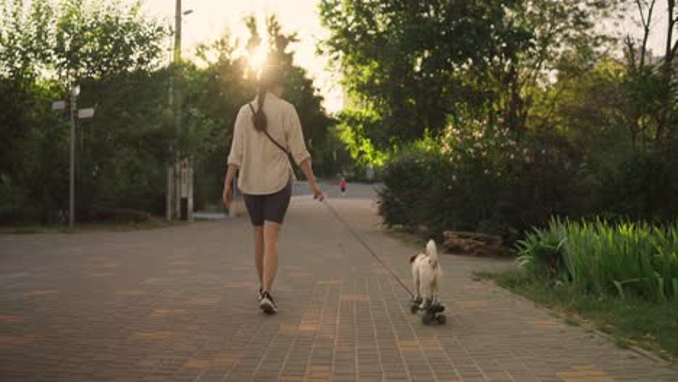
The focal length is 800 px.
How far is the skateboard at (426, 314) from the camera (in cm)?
610.9
